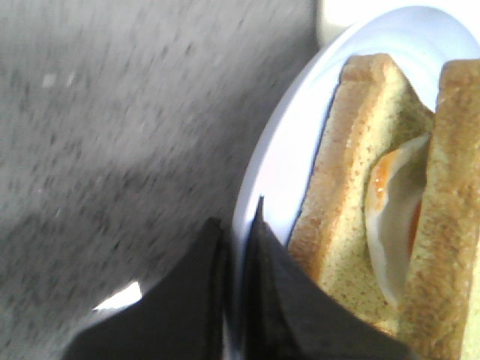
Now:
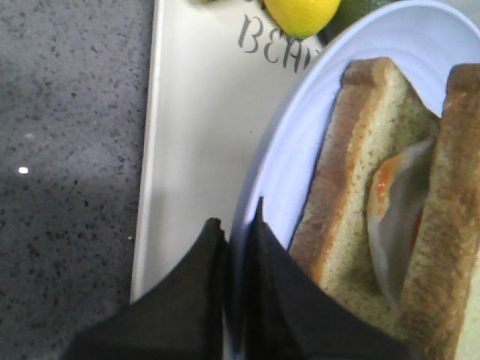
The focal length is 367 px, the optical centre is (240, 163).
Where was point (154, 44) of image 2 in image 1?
out of view
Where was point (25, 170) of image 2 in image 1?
out of view
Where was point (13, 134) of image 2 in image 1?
out of view
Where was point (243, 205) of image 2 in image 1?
moved
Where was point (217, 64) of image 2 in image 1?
out of view
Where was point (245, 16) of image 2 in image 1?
out of view
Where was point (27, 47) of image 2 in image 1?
out of view
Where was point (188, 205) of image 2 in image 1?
out of view
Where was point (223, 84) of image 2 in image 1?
out of view
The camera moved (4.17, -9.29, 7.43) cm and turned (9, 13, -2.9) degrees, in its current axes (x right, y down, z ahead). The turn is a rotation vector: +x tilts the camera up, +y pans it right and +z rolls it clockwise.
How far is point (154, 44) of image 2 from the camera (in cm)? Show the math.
In image 1: out of view, so can't triangulate
Depth ≈ 19.2 cm
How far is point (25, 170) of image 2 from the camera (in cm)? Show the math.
In image 1: out of view, so can't triangulate
Depth ≈ 14.9 cm
